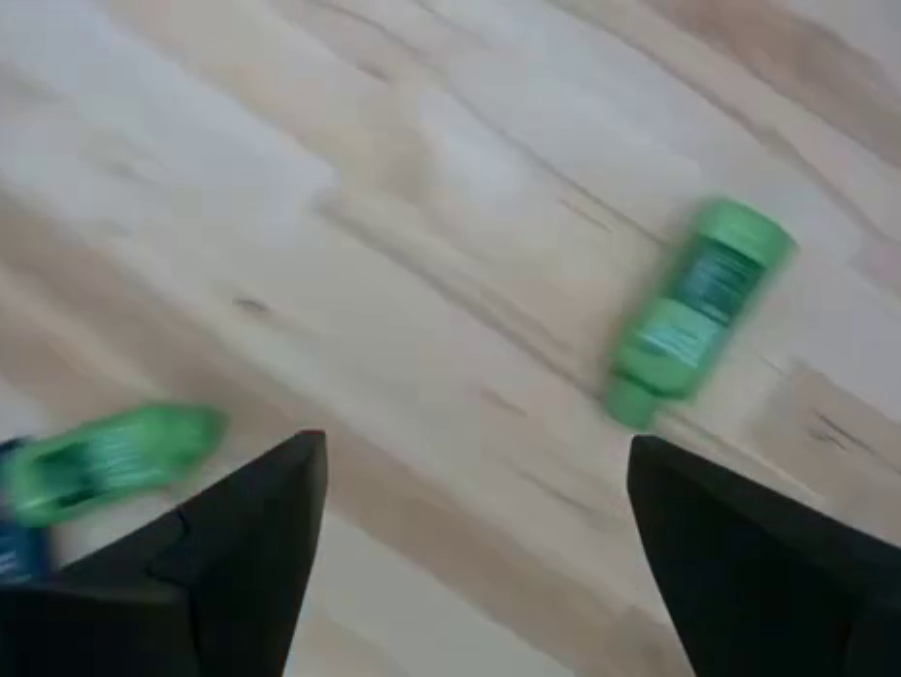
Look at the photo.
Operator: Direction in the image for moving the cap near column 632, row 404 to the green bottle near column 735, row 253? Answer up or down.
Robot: up
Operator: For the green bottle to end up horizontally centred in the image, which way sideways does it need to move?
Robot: left
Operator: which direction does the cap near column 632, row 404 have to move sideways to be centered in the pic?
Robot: left
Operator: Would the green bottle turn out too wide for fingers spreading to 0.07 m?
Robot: no
